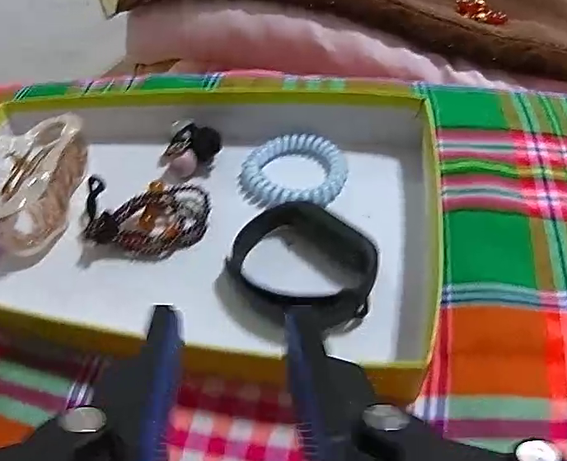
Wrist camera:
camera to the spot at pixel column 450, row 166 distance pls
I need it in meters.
Approx. 0.260 meters.
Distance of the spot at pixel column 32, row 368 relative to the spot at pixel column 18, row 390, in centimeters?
Approx. 1.3 centimeters.
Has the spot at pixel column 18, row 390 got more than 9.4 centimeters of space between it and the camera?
Yes.
